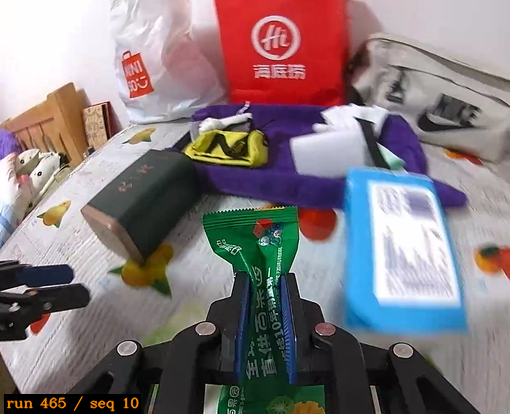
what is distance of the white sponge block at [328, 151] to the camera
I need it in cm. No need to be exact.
27 centimeters
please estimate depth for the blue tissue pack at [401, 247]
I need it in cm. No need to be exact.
16 centimeters
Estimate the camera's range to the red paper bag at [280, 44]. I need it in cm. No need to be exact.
38 centimeters
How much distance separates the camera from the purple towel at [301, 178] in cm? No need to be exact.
26 centimeters
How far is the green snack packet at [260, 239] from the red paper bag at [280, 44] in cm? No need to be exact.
39 centimeters
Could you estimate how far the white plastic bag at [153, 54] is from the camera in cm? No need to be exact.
38 centimeters
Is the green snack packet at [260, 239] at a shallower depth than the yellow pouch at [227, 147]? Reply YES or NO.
YES
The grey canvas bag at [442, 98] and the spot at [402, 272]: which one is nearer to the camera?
the spot at [402, 272]
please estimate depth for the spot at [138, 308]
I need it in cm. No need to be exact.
21 centimeters
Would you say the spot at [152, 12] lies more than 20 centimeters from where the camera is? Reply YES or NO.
YES
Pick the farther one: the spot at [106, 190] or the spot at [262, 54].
the spot at [262, 54]
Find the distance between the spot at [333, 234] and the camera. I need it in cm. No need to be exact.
25 centimeters
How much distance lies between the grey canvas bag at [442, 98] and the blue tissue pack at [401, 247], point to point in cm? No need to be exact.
32 centimeters
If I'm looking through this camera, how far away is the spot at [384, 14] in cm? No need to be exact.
35 centimeters
